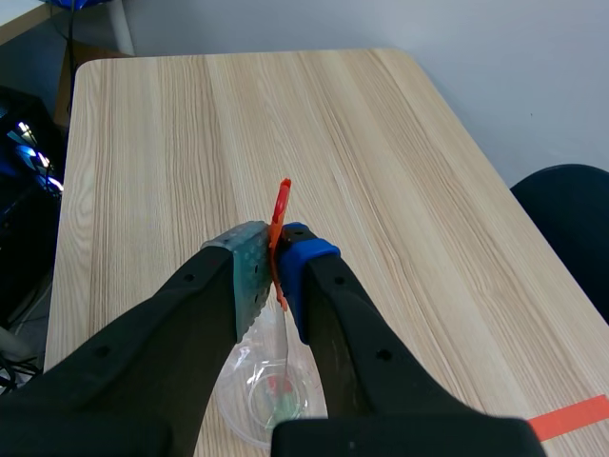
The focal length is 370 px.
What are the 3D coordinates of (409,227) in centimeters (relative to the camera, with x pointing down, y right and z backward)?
(0.1, 12.9, -48.6)

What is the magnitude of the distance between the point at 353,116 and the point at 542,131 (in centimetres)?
42.7

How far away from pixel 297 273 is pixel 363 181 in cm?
43.1

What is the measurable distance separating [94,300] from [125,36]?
0.765m

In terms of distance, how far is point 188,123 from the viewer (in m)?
0.549

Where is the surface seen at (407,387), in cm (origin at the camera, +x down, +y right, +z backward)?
(2.5, 1.5, -5.8)

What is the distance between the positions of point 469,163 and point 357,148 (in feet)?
0.576

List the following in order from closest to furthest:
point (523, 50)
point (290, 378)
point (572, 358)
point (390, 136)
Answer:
point (290, 378), point (572, 358), point (390, 136), point (523, 50)

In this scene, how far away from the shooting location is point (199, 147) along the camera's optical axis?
1.717 feet

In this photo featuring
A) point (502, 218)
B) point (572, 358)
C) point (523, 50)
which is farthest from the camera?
point (523, 50)

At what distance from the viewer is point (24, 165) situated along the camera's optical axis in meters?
1.087

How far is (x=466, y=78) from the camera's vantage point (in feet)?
2.389

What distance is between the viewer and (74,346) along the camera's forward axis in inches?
13.95

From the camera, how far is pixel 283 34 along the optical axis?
77.5 centimetres

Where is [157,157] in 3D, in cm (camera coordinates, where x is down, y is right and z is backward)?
(-9.4, -20.8, -50.3)

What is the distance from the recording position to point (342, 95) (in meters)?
0.630

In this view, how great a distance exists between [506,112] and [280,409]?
0.709m

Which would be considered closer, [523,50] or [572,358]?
[572,358]

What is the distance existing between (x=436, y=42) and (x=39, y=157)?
43.30 inches

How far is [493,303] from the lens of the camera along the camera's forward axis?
0.435m

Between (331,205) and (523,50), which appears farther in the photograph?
(523,50)

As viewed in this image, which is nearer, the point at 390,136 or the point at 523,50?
the point at 390,136

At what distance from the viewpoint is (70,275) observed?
0.394m
